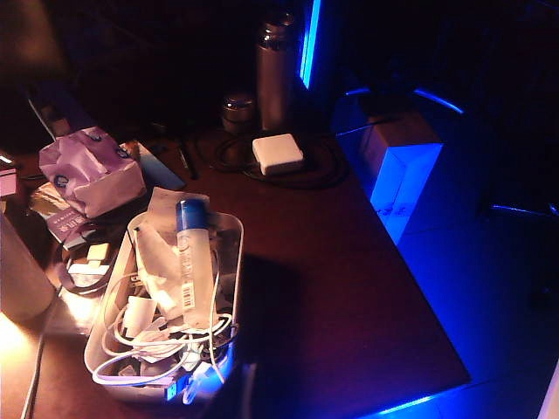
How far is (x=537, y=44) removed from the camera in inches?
66.00

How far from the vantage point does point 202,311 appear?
0.462 metres

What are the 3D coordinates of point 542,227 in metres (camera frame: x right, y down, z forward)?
(1.078, 0.071, 1.680)

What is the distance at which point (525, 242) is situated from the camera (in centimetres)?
162.3

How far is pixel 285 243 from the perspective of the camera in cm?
62.1

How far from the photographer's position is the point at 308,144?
0.781 meters

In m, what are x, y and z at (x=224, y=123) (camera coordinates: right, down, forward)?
(-0.123, -0.171, 0.778)

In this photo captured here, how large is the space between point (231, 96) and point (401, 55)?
1.517 m

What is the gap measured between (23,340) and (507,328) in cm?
140.7

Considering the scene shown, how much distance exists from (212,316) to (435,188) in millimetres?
1558

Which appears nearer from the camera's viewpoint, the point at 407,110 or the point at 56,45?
the point at 56,45

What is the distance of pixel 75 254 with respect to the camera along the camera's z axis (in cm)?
58.0

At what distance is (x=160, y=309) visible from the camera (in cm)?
47.4

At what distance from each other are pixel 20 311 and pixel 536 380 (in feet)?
4.627

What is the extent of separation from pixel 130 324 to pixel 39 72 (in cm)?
45.9

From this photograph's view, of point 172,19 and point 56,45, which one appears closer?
point 56,45

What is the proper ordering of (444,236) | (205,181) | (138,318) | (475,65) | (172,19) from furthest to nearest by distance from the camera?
(475,65) → (444,236) → (172,19) → (205,181) → (138,318)

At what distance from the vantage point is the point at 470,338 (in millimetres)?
1334

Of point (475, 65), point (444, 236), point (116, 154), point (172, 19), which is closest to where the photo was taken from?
point (116, 154)

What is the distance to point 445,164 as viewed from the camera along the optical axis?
1907 mm

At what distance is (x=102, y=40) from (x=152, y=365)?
75.0 cm

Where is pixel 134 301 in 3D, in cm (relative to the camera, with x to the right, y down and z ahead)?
(-17.8, 10.6, 46.3)

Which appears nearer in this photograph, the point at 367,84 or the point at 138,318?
the point at 138,318
